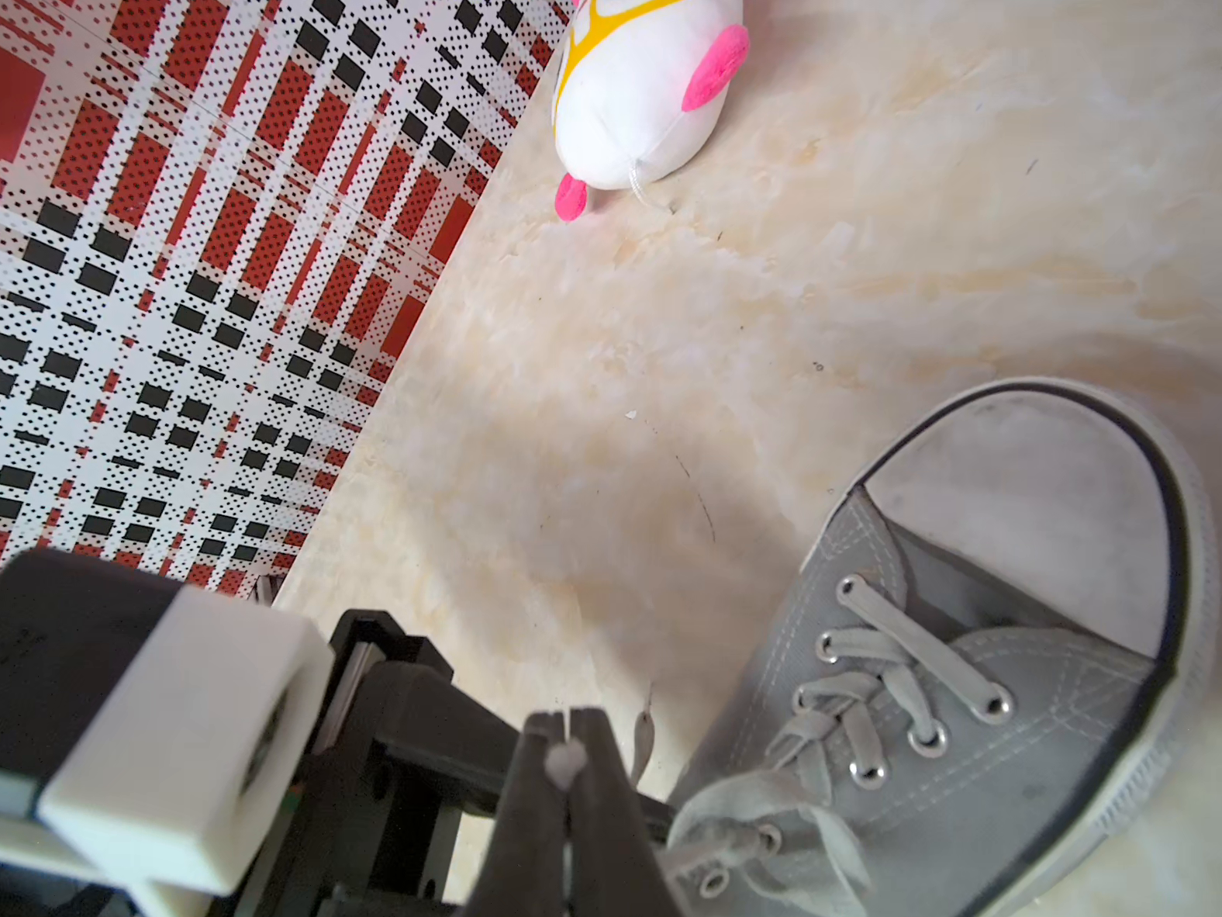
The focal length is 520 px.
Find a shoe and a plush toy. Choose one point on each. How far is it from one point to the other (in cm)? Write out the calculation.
Shoe: at (951, 726), depth ≈ 12.5 cm
Plush toy: at (651, 57), depth ≈ 26.3 cm
Gap in the image plane ≈ 25.3 cm
Depth gap = 26.3 - 12.5 = 13.8 cm
Straight-line distance = sqrt(gap in the image plane^2 + depth gap^2) = sqrt(25.3^2 + 13.8^2) = 28.8 cm
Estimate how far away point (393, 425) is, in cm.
49.5
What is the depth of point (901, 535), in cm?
14.9
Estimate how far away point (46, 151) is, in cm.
39.8
